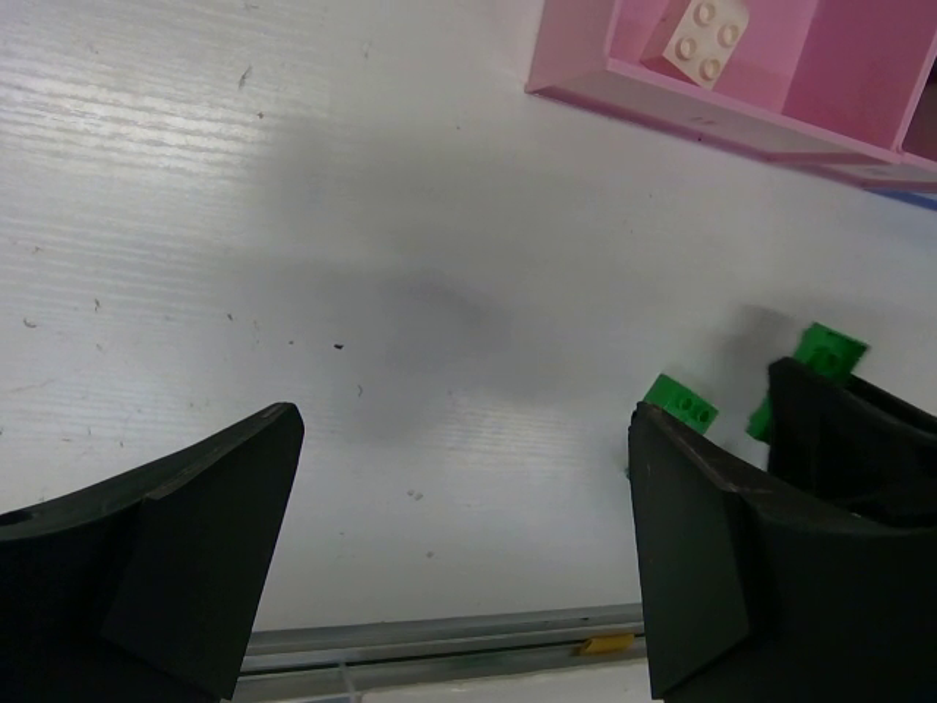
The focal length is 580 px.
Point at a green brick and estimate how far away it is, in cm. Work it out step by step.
Position in the image: (668, 394)
Endpoints: (654, 387), (713, 421)
Apparent span = √((713 - 654)² + (421 - 387)²) = 68 px
True span ≈ 4.0 cm
Distance from the camera = focal length × true span / apparent span = 580 × 4.0 / 68 = 34.1 cm
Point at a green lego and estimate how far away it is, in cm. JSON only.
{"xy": [827, 352], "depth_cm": 27.8}
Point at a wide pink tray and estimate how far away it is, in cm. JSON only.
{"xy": [824, 94], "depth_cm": 27.8}
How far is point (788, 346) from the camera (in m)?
0.357
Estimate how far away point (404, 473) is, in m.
0.303
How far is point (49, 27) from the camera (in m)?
0.206
